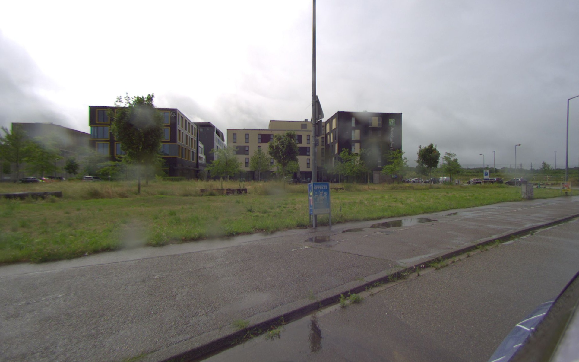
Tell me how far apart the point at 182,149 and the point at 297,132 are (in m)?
28.8

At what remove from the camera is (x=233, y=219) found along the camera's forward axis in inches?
381

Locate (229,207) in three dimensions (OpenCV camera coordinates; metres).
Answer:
(-2.46, 1.27, 13.03)

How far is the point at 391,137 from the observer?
70.6 metres

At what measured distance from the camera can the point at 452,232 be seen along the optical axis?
25.5 feet

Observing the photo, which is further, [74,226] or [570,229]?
[570,229]

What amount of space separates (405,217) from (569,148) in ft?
85.2

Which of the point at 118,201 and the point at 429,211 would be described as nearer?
the point at 429,211

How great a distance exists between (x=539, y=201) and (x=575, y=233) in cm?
1248

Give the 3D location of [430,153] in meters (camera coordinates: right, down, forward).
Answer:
(19.23, -3.06, 39.65)

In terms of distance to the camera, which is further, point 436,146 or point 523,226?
point 436,146

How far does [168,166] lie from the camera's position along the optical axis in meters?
65.1

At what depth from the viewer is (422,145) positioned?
41.2m

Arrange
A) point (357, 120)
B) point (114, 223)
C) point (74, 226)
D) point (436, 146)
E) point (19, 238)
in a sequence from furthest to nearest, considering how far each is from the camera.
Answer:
point (357, 120) → point (436, 146) → point (114, 223) → point (74, 226) → point (19, 238)

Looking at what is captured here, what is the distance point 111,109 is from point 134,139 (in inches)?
83.4

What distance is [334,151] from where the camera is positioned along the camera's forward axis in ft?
238

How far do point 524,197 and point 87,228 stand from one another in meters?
24.5

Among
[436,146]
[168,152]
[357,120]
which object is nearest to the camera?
[436,146]

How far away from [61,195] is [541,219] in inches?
932

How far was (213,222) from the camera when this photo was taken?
8.61 meters

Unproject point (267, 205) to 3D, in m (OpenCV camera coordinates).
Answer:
(-0.84, 1.24, 14.01)

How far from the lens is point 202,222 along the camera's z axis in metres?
8.40

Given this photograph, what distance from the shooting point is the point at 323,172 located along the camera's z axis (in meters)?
68.6
